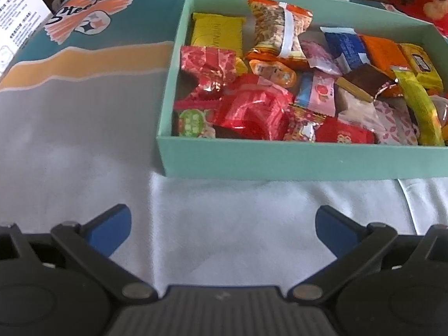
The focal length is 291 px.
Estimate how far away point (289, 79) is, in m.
0.295
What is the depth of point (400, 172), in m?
0.239
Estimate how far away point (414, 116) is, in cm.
27.3
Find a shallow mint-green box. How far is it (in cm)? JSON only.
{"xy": [331, 160], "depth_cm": 21.8}
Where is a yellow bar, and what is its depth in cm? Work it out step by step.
Location: (219, 31)
Endpoints: (192, 31), (242, 38)
Span in the image = √((242 - 192)² + (38 - 31)²) = 50 px
True span ≈ 6.0 cm
Depth = focal length · true span / span in the image = 291 · 6.0 / 50 = 34.9 cm
